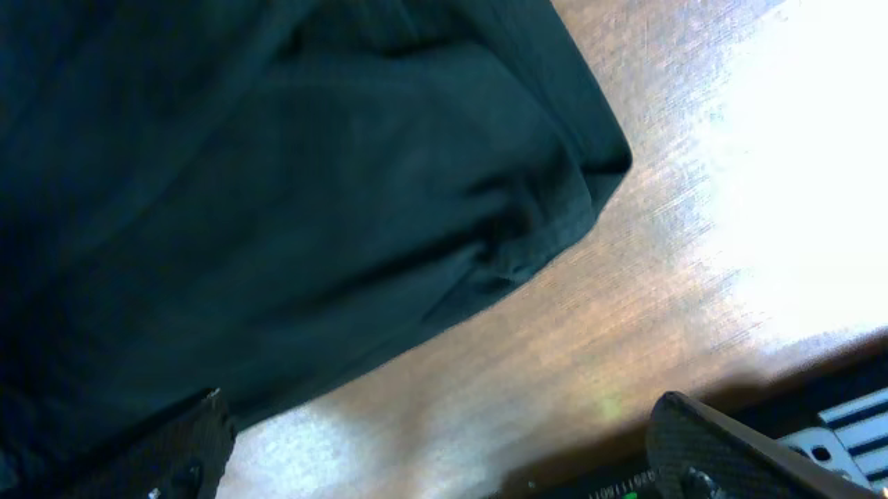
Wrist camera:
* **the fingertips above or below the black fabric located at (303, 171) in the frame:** Below
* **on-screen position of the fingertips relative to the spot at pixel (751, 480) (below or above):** Above
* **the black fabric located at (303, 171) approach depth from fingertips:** 145 millimetres
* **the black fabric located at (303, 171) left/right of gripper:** Left
